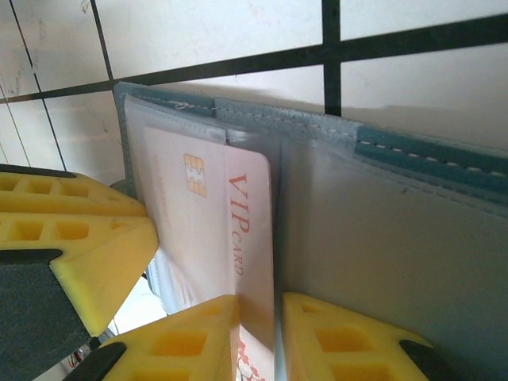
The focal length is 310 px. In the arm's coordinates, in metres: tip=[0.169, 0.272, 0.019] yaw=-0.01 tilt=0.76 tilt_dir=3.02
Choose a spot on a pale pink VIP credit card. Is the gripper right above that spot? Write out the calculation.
Pale pink VIP credit card: pixel (207, 198)
Going straight down, the gripper lands at: (260, 309)
Gap right in the picture ≈ -0.019 m
Gap up in the picture ≈ 0.031 m
Picture right, in the arm's axes = (cos(yaw), sin(yaw)) = (cos(-0.01), sin(-0.01)) = (1.000, -0.010)
Picture up, in the arm's axes = (-sin(yaw), cos(yaw)) = (0.010, 1.000)
Move = gap right × picture right + gap up × picture up = -0.019 × (1.000, -0.010) + 0.031 × (0.010, 1.000) = (-0.019, 0.031) m
Goal = tip + move = (0.169, 0.272) + (-0.019, 0.031) = (0.150, 0.303) m
Length of the move = √((-0.019)² + 0.031²) = 0.036 m
Lined up (within 0.02 m)? 0.036 ≥ 0.02, so no
